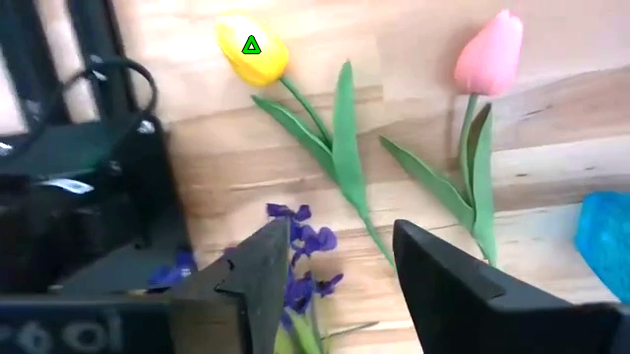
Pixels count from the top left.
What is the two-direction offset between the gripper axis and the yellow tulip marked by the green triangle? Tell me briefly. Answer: 49mm left and 66mm up should do it.
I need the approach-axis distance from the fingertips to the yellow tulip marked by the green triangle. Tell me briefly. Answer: The yellow tulip marked by the green triangle is 102mm ahead.
